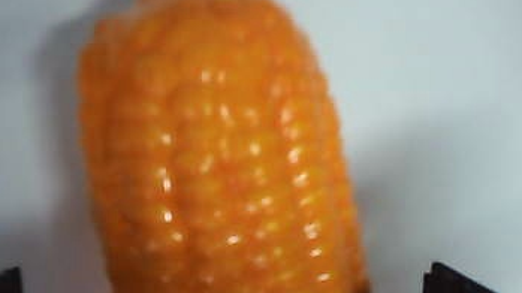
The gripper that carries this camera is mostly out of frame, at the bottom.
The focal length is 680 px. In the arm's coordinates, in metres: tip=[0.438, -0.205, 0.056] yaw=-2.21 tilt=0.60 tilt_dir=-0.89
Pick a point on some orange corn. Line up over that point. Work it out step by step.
Orange corn: pixel (228, 287)
Spot straight below the gripper: (225, 289)
Gap right in the picture ~ -0.002 m
Gap up in the picture ~ 0.000 m
Picture right, in the arm's axes = (cos(yaw), sin(yaw)) = (cos(-2.21), sin(-2.21)) = (-0.597, -0.803)
Picture up, in the arm's axes = (-sin(yaw), cos(yaw)) = (0.803, -0.597)
Move = gap right * picture right + gap up * picture up = -0.002 * (-0.597, -0.803) + 0.000 * (0.803, -0.597) = (0.001, 0.002) m
Target = tip + move = (0.438, -0.205) + (0.001, 0.002) = (0.439, -0.203) m
Length of the move = sqrt(0.001**2 + 0.002**2) = 0.002 m
Lined up before moving (within 0.02 m)? 0.002 < 0.02, so yes
